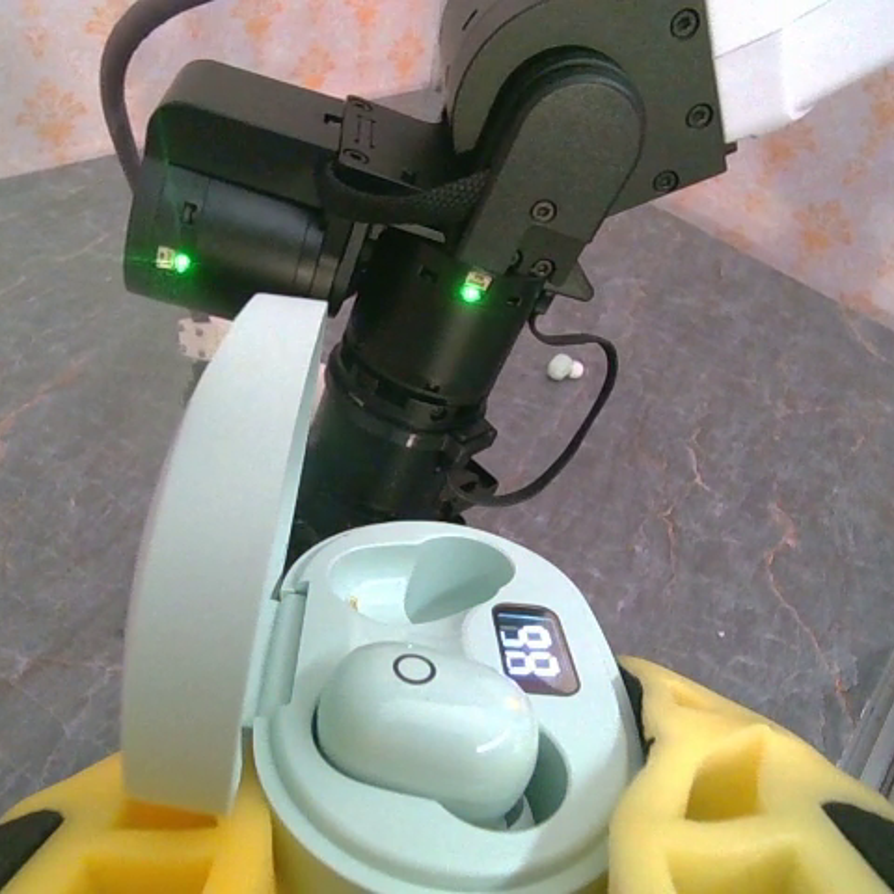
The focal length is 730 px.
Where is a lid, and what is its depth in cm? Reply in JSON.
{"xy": [218, 526], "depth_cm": 5.6}
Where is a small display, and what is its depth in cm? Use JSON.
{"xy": [537, 660], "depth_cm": 8.1}
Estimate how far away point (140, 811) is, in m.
0.063
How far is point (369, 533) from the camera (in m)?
0.103
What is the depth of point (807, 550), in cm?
45.0
